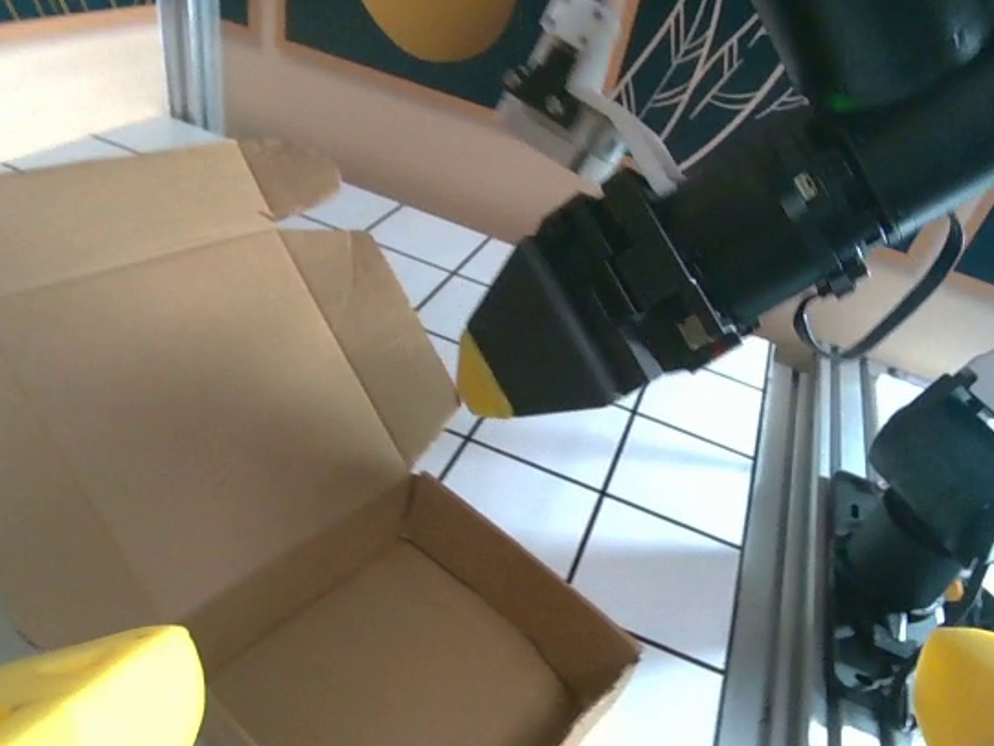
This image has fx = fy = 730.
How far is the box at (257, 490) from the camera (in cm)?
33.9
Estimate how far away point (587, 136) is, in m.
0.25
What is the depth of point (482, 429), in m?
0.52
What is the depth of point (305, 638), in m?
0.36
